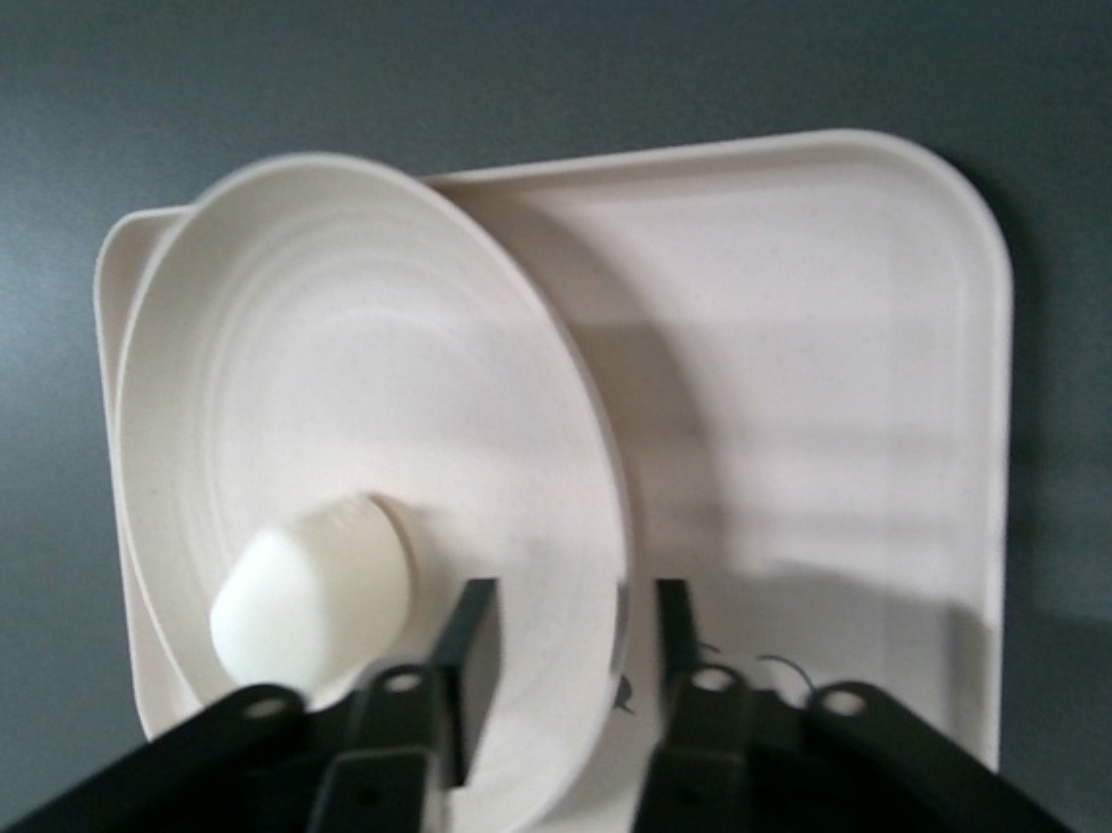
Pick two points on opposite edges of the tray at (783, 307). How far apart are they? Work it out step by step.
Real size ≈ 13.3 cm
Edges: (706, 145), (798, 691)
Size in pixels = √((798 − 706)² + (691 − 145)²) = 554 px
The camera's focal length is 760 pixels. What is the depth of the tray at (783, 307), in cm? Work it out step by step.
Distance = focal length × real size ÷ size in pixels = 760 × 13.3 ÷ 554 = 18.2 cm
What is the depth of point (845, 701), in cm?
10.9
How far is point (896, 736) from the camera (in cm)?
10.2
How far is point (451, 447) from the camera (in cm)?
22.5
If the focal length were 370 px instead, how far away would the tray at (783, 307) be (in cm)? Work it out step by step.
Distance = focal length × real size ÷ size in pixels = 370 × 13.3 ÷ 554 = 8.9 cm
